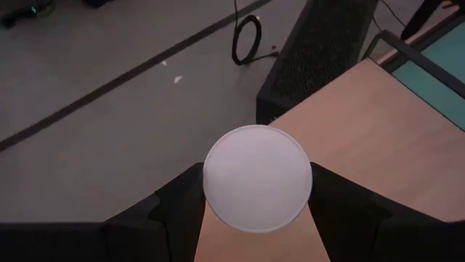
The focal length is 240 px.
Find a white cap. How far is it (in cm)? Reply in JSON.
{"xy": [257, 167], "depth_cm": 9.5}
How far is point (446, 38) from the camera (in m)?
0.42
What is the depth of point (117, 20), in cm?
179.0
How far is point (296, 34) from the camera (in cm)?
82.6
